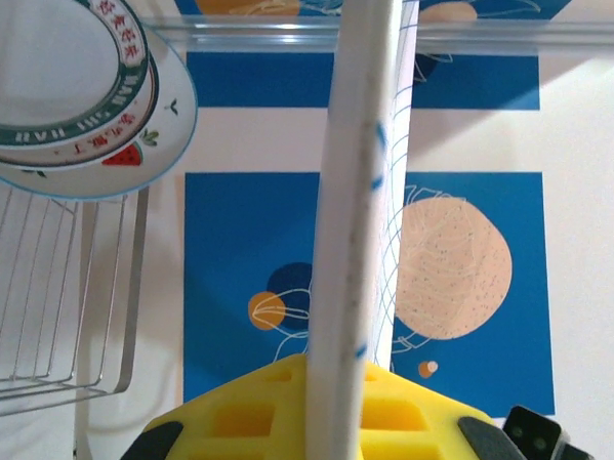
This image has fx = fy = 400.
Prompt: I'd like the distance from the camera to the spot at pixel <592, 410>.
A) 18.0 inches B) 26.6 inches C) 12.2 inches
Response: B

Prompt: hey which is further back, the spot at pixel <106, 52> or the spot at pixel <538, 43>
A) the spot at pixel <106, 52> B) the spot at pixel <538, 43>
Response: B

Prompt: How far back from the lens is the spot at pixel <181, 314>?
A) 52.5 inches B) 25.6 inches
Response: B

Prompt: For this image, is the camera closer to the spot at pixel <9, 108> or not, when compared with the spot at pixel <195, 30>?
A) Yes B) No
Response: A

